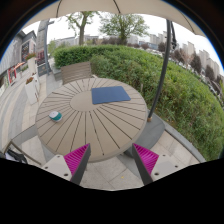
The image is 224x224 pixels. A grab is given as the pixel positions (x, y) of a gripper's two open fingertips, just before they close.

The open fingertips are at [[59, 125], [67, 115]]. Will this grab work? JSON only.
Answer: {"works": false, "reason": "misses"}

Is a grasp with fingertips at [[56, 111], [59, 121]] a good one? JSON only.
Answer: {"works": true}

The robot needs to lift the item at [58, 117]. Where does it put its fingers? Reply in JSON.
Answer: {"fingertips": [[54, 123], [62, 113]]}

